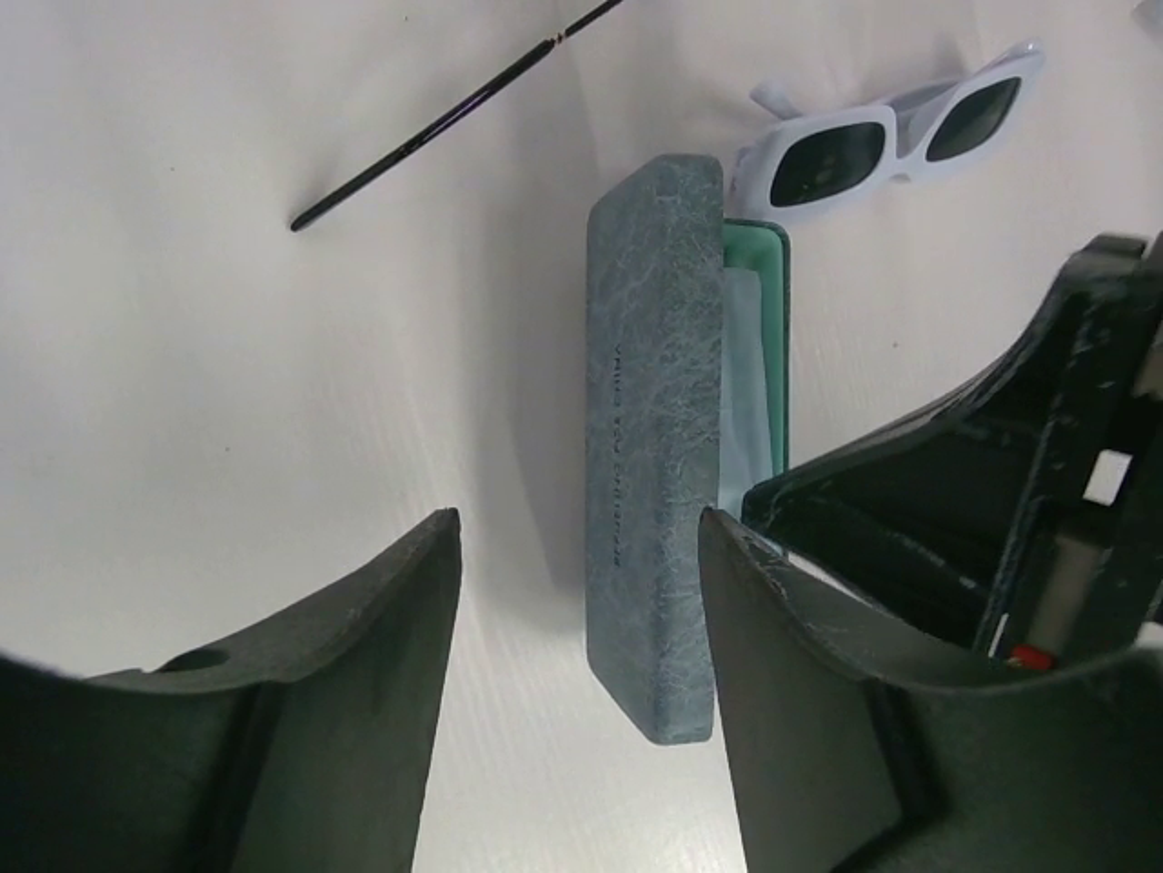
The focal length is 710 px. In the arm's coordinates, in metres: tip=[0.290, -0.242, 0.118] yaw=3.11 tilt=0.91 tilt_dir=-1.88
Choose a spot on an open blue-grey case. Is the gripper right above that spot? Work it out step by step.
Open blue-grey case: pixel (651, 437)
Spot straight below the gripper: (481, 487)
Error right in the image ≈ 0.030 m
Error up in the image ≈ 0.019 m
Image right, in the arm's axes = (cos(yaw), sin(yaw)) = (cos(3.11), sin(3.11)) = (-1.000, 0.032)
Image up, in the arm's axes = (-sin(yaw), cos(yaw)) = (-0.032, -1.000)
Move = error right × image right + error up × image up = 0.030 × (-1.000, 0.032) + 0.019 × (-0.032, -1.000) = (-0.031, -0.018) m
Goal = tip + move = (0.290, -0.242) + (-0.031, -0.018) = (0.259, -0.260) m
Distance to move = √((-0.031)² + (-0.018)²) = 0.036 m
Lined up (within 0.02 m)? 0.036 ≥ 0.02, so no
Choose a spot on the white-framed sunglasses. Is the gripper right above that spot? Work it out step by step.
White-framed sunglasses: pixel (898, 139)
Spot straight below the gripper: (481, 487)
Error right in the image ≈ 0.167 m
Error up in the image ≈ 0.137 m
Image right, in the arm's axes = (cos(yaw), sin(yaw)) = (cos(3.11), sin(3.11)) = (-1.000, 0.032)
Image up, in the arm's axes = (-sin(yaw), cos(yaw)) = (-0.032, -1.000)
Move = error right × image right + error up × image up = 0.167 × (-1.000, 0.032) + 0.137 × (-0.032, -1.000) = (-0.171, -0.132) m
Goal = tip + move = (0.290, -0.242) + (-0.171, -0.132) = (0.119, -0.374) m
Distance to move = √((-0.171)² + (-0.132)²) = 0.216 m
Lined up (within 0.02 m)? 0.216 ≥ 0.02, so no
